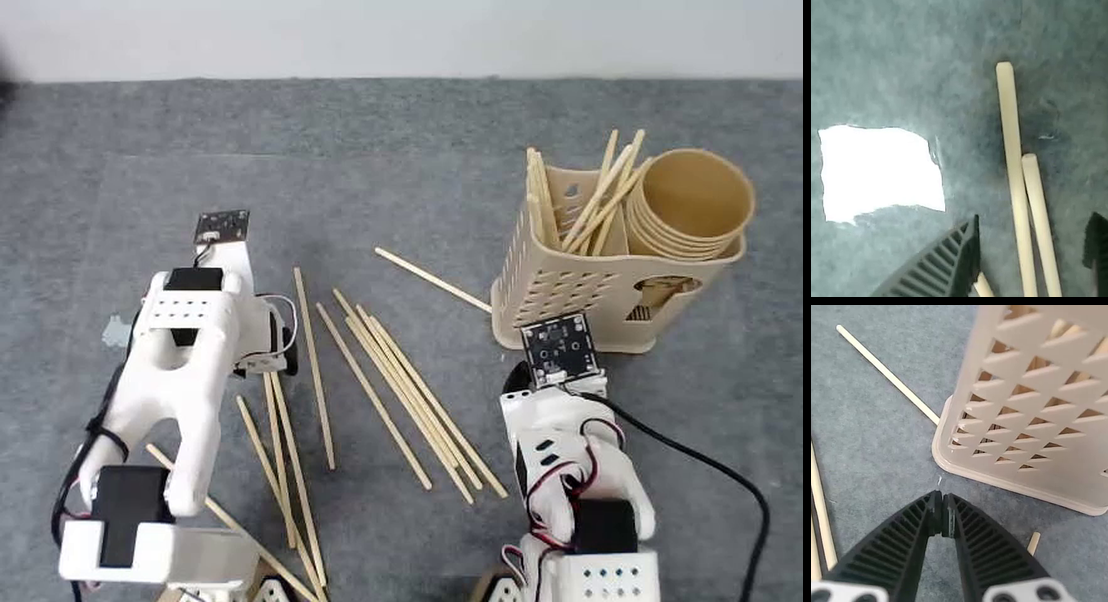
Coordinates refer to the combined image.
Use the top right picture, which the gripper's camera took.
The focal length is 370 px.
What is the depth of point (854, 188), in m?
0.14
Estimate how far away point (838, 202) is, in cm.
14.1
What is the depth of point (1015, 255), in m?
0.15
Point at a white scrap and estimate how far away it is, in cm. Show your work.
Pixel: (879, 172)
Opposite edges: (820, 176), (940, 168)
Size in the image = √((940 - 820)² + (176 - 168)²) = 120 px
Actual size ≈ 4.4 cm
Depth = focal length × actual size / size in the image = 370 × 4.4 / 120 = 13.6 cm
